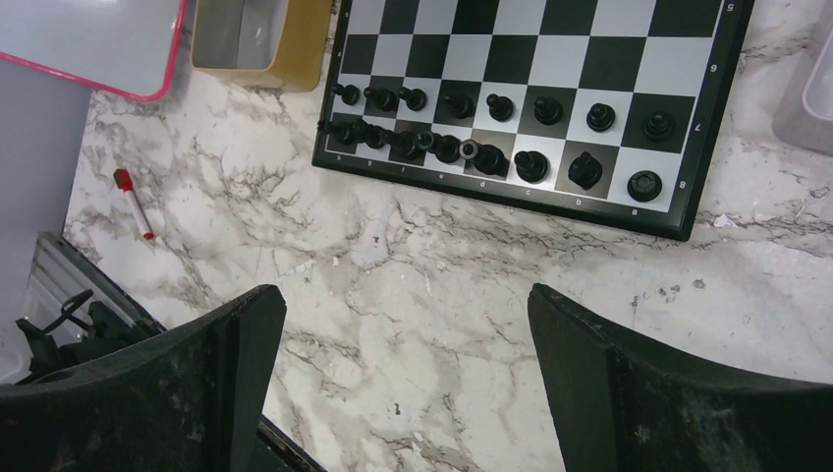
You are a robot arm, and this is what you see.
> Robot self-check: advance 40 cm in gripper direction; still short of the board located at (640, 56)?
No.
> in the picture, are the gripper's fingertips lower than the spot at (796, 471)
No.
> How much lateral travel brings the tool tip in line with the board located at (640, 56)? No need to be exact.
0.13 m right.
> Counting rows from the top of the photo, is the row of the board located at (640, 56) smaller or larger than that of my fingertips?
Smaller.
